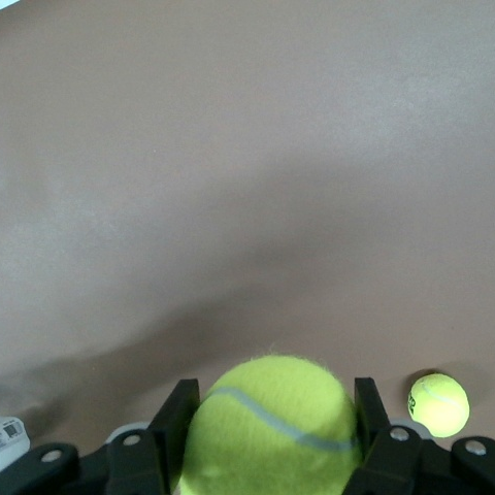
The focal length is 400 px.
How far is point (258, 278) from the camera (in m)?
0.475
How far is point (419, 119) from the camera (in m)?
0.416
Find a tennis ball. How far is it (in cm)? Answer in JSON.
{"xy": [271, 430], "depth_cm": 12.0}
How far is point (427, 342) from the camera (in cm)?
47.7
